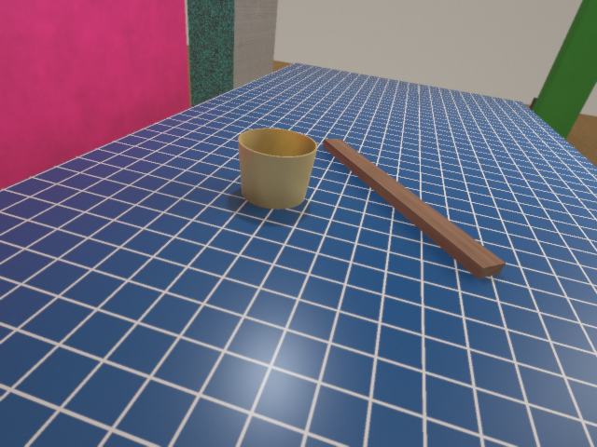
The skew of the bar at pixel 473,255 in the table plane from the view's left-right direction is 67 deg.
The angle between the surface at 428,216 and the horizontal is 1 deg.
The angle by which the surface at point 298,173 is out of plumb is 5 deg.
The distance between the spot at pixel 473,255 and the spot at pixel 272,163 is 6in.
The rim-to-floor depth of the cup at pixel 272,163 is 2in.
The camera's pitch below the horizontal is 32 deg.
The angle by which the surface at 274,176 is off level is 85 deg.
